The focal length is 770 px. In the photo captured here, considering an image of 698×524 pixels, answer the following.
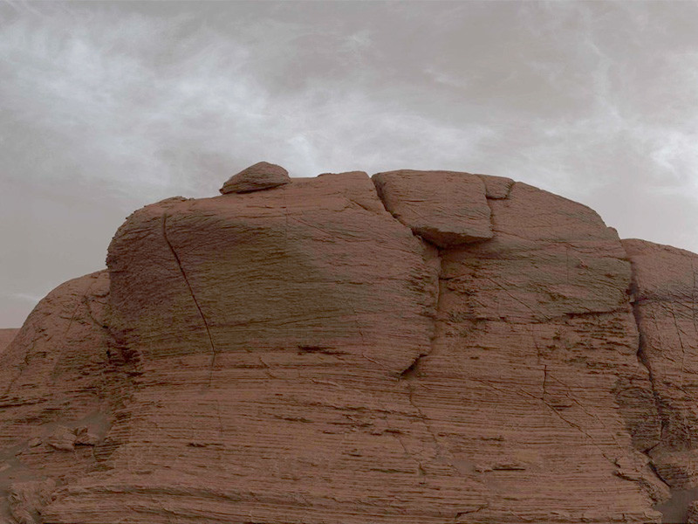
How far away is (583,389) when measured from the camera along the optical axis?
12203 mm

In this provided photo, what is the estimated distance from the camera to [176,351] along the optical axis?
11898 mm

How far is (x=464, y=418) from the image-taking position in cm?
1131

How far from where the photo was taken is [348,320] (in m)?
11.3

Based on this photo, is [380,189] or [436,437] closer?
[436,437]

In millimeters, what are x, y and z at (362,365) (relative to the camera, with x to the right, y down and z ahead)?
(196, 1502, 11180)

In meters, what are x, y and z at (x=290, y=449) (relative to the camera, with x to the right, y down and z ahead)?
(-0.79, 2.52, 10.38)

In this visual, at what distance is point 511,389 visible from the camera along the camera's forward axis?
464 inches

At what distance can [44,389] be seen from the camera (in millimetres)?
13727

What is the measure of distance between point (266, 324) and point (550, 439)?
4.58 meters

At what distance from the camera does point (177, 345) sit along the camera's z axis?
39.1 ft

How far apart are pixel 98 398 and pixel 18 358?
2.27 metres

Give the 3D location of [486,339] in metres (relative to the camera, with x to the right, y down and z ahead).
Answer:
(2.15, 1.21, 12.06)

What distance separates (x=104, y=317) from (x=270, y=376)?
4.76 m

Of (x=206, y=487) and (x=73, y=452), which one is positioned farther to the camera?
(x=73, y=452)

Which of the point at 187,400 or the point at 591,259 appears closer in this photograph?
the point at 187,400

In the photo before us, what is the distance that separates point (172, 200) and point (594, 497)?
27.1ft

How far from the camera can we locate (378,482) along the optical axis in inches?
401

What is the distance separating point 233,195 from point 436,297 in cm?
381

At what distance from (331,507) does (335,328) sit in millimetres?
2596

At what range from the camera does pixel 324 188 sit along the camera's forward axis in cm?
1286
